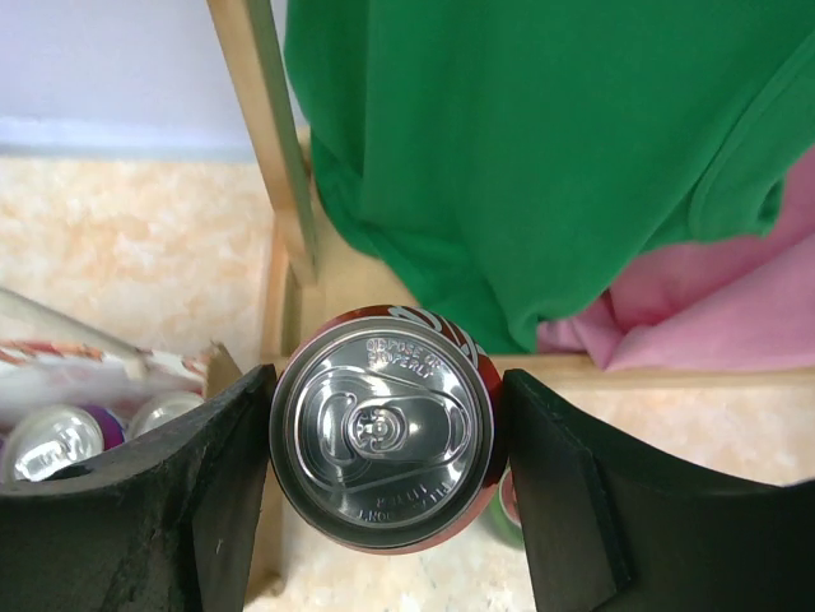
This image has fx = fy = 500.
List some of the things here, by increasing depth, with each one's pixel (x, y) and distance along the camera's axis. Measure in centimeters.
- green cloth: [510, 160], 23.1 cm
- pink cloth: [741, 302], 26.7 cm
- purple soda can: [55, 437], 27.7 cm
- wooden rack: [313, 277], 43.0 cm

